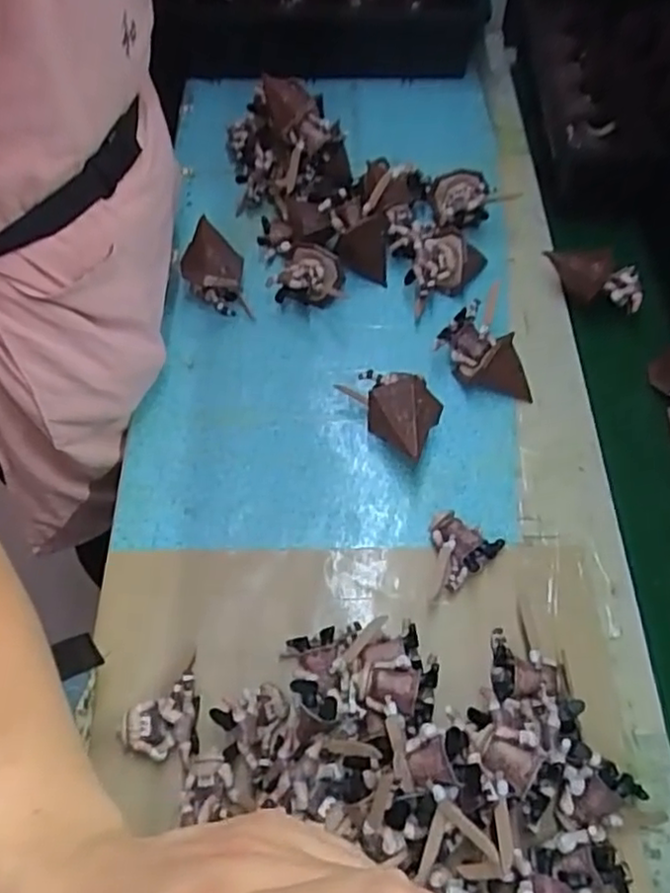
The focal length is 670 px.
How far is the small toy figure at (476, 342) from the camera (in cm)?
65.3
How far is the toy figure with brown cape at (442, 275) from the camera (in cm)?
70.0
